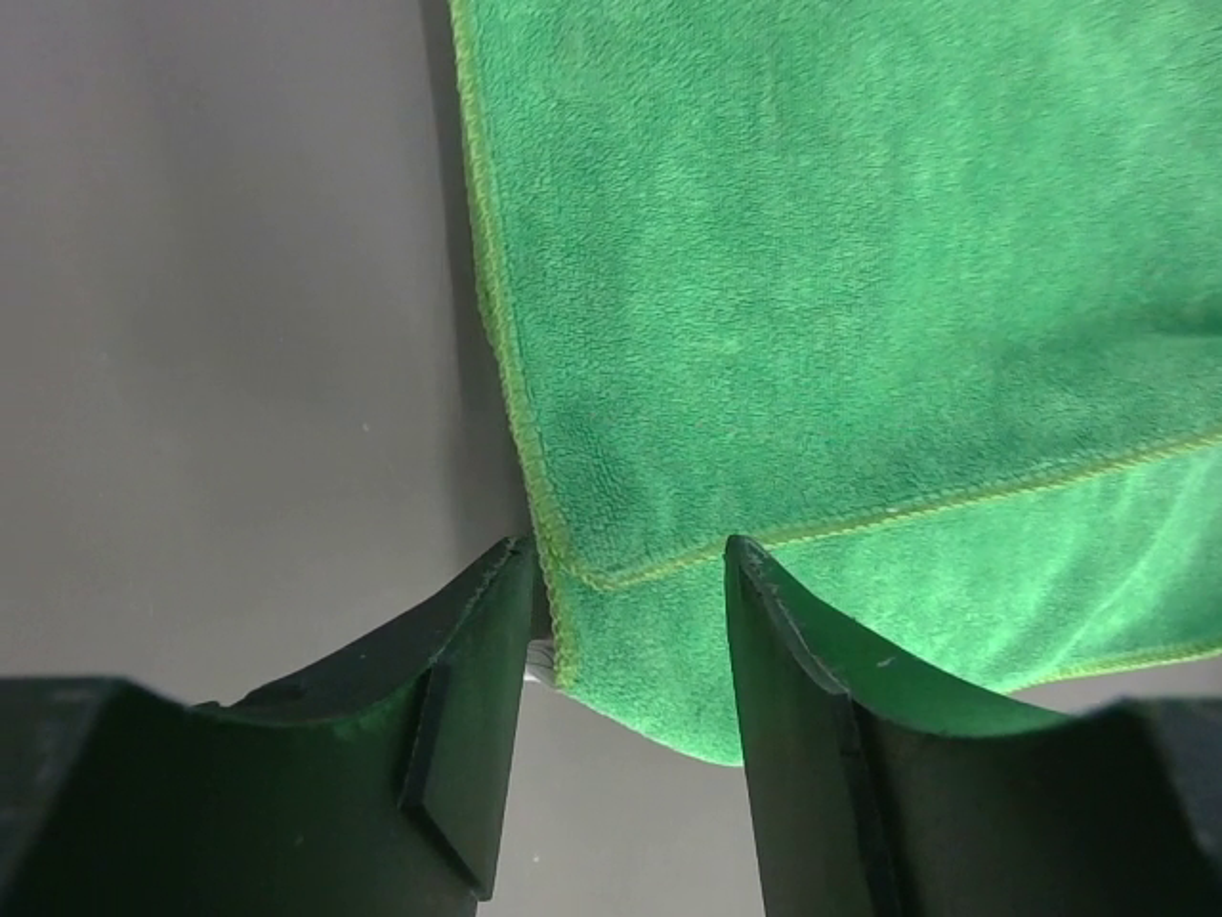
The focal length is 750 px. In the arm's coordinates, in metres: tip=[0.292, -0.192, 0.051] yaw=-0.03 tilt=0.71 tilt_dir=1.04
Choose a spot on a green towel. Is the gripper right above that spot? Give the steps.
Green towel: pixel (850, 277)
Spot straight below the gripper: (587, 519)
Gap right in the picture ≈ 0.071 m
Gap up in the picture ≈ 0.052 m
Picture right, in the arm's axes = (cos(yaw), sin(yaw)) = (cos(-0.03), sin(-0.03)) = (1.000, -0.030)
Picture up, in the arm's axes = (-sin(yaw), cos(yaw)) = (0.030, 1.000)
Move = gap right · picture right + gap up · picture up = 0.071 · (1.000, -0.030) + 0.052 · (0.030, 1.000) = (0.073, 0.050) m
Goal = tip + move = (0.292, -0.192) + (0.073, 0.050) = (0.365, -0.142) m
Length of the move = √(0.073² + 0.050²) = 0.088 m
Lined up (within 0.02 m)? 0.088 ≥ 0.02, so no
